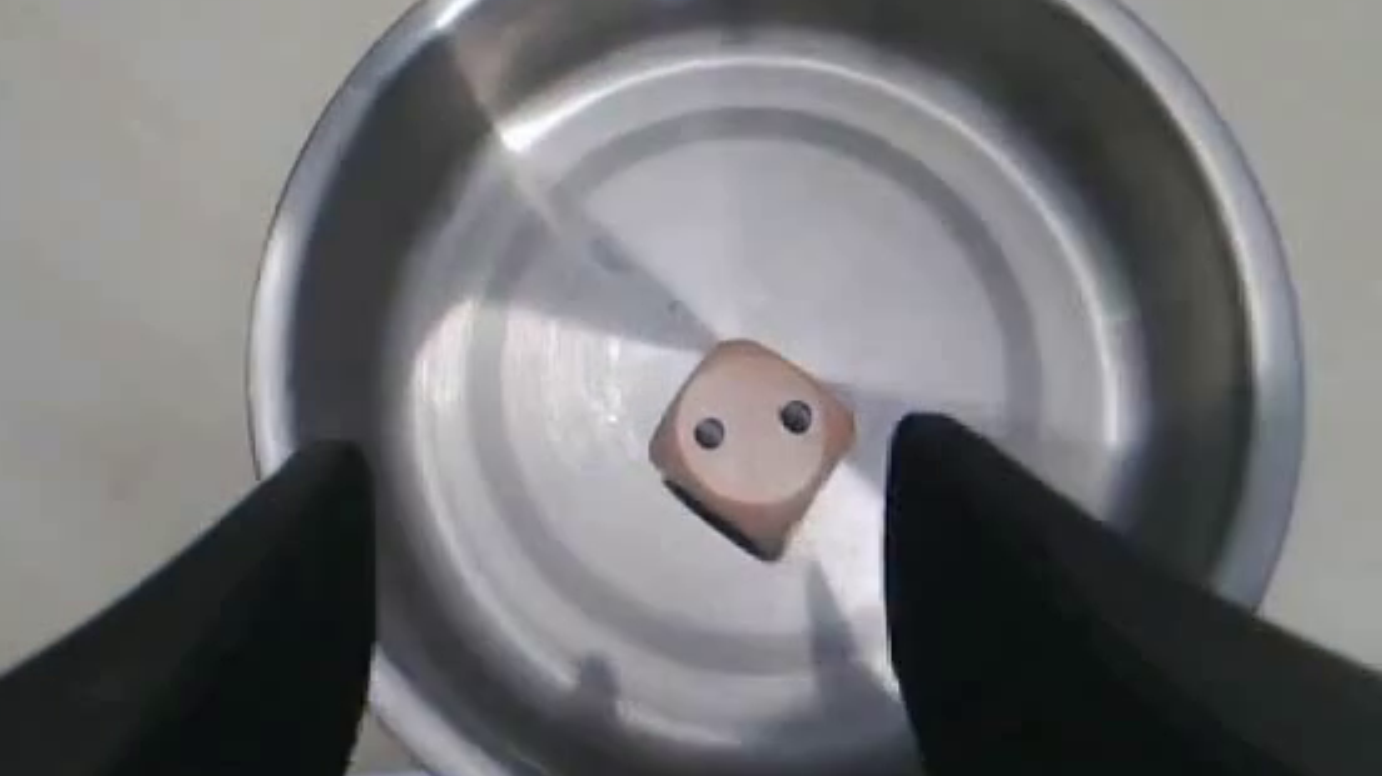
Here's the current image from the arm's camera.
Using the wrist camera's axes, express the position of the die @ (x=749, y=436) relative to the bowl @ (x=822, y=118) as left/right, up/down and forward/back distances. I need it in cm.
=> left 2.3 centimeters, then down 6.0 centimeters, then back 5.1 centimeters
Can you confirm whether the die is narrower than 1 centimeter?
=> no
